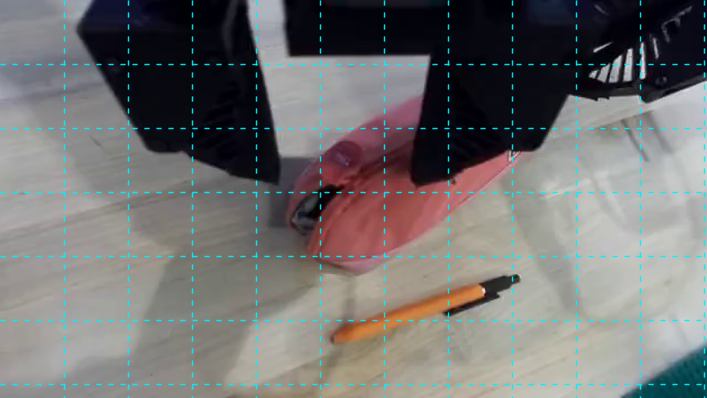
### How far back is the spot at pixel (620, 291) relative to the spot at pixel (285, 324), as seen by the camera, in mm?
The spot at pixel (620, 291) is 66 mm farther back.

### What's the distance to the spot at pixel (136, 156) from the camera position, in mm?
Approximately 269 mm.

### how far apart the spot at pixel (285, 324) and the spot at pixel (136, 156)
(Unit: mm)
I'd say 149 mm.

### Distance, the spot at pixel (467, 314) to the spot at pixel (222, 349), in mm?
About 169 mm, straight-line.

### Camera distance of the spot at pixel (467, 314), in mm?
Around 291 mm.

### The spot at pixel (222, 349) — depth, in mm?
248 mm, roughly.

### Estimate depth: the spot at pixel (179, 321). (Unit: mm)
The depth is 247 mm.

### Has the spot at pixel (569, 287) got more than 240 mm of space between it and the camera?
yep

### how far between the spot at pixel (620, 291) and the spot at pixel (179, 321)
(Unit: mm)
It's about 333 mm.

